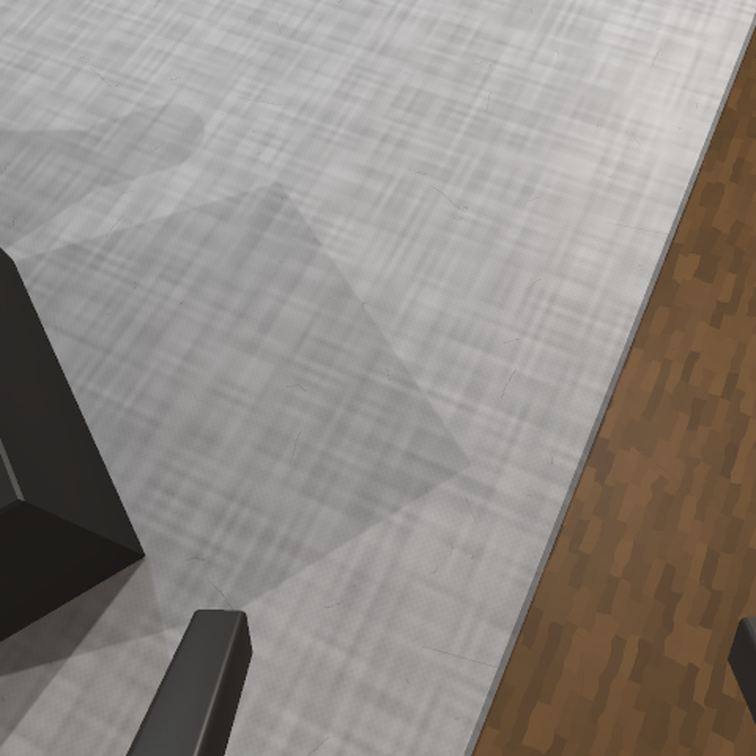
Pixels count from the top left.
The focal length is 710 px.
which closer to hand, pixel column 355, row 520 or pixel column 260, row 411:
pixel column 355, row 520
